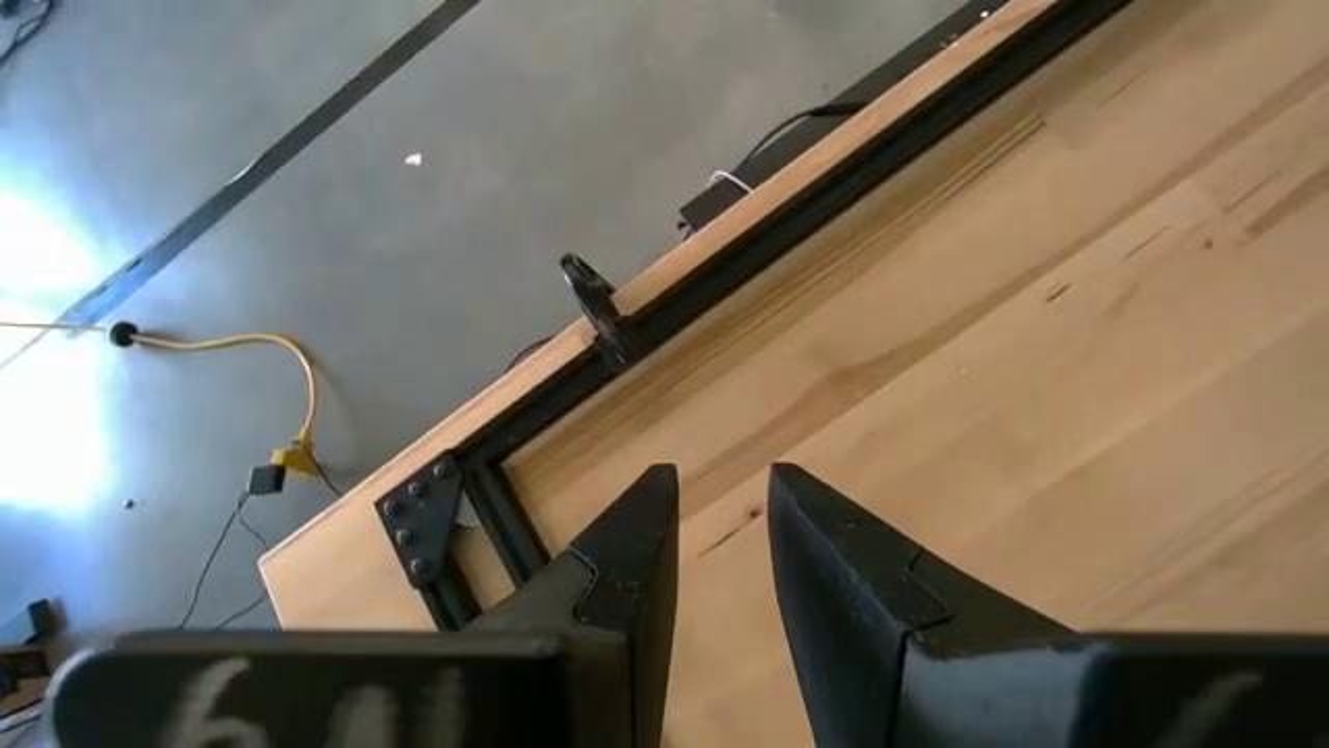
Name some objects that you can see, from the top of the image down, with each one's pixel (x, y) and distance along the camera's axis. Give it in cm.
black clamp: [592, 291]; 39.3 cm
yellow extension cord: [300, 456]; 145.2 cm
black metal frame: [480, 458]; 40.9 cm
black clamp: [418, 516]; 40.6 cm

